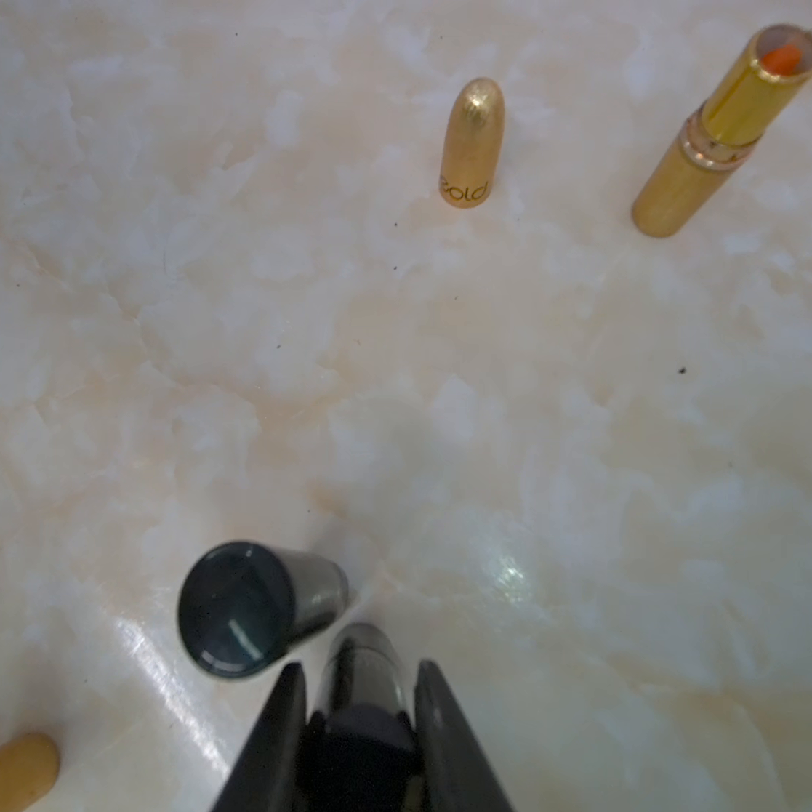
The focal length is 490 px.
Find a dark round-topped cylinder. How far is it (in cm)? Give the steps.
Position in the image: (239, 604)
Edge pixels: (220, 544), (290, 649)
Span in the image = √((290 - 220)² + (649 - 544)²) = 126 px
Physical span ≈ 2.0 cm
Depth = focal length · physical span / span in the image = 490 · 2.0 / 126 = 7.8 cm
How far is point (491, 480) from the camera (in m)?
0.154
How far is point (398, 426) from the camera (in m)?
0.161
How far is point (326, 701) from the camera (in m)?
0.085
